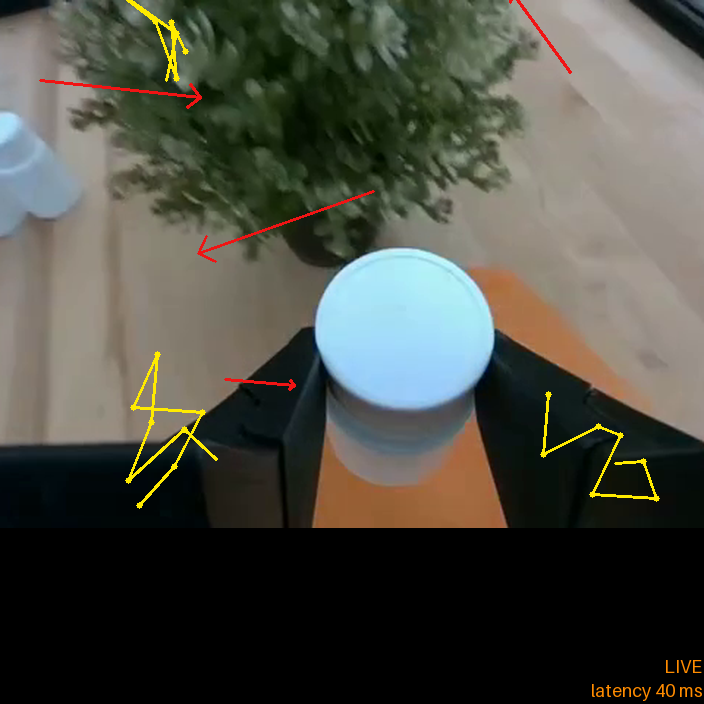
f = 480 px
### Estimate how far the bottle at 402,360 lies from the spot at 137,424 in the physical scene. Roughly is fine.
0.23 metres

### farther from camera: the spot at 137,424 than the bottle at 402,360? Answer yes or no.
Yes

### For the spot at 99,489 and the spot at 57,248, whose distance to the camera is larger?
The spot at 57,248

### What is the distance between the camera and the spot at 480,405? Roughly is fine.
0.09 metres

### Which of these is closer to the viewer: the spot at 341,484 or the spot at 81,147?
The spot at 341,484

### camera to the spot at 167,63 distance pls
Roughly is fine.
0.16 metres

